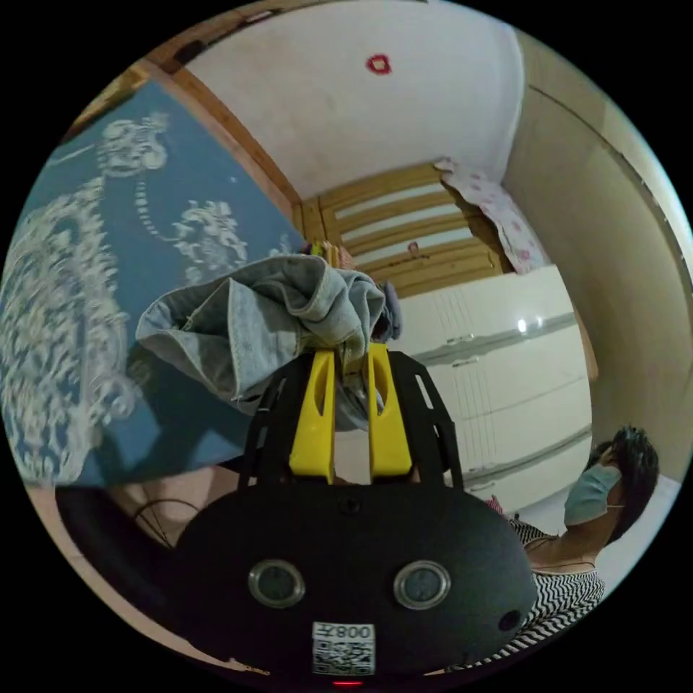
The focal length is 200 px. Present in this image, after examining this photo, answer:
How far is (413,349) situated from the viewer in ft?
6.25

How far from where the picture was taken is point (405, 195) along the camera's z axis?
2058mm

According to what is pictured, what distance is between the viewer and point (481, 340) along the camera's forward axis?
1.70m

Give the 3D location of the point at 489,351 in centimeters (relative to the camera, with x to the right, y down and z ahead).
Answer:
(132.5, -1.9, 167.6)

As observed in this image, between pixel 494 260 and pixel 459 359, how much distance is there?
1.21 m

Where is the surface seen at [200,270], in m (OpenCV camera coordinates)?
(-0.385, -0.213, 0.406)

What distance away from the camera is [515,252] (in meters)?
1.68

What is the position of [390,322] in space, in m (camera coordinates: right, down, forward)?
(0.305, -0.244, 1.534)

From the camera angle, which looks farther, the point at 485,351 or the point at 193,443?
the point at 485,351

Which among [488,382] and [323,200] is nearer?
[488,382]

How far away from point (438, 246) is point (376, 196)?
1.08 metres

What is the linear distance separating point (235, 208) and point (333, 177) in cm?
245.4

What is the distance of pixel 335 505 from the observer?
4.7 centimetres

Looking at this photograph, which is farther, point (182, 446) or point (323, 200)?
point (323, 200)

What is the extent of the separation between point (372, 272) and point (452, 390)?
146.7cm

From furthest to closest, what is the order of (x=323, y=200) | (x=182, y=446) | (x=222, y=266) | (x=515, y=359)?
(x=323, y=200) > (x=515, y=359) > (x=222, y=266) > (x=182, y=446)

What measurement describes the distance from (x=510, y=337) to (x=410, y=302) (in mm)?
1076

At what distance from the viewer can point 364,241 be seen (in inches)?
85.67

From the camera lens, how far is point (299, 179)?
2036mm

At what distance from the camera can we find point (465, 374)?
1750 mm

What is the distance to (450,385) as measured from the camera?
1.80m

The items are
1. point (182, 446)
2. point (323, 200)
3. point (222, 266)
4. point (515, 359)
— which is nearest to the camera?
point (182, 446)

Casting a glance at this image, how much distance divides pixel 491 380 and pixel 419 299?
105.6 cm
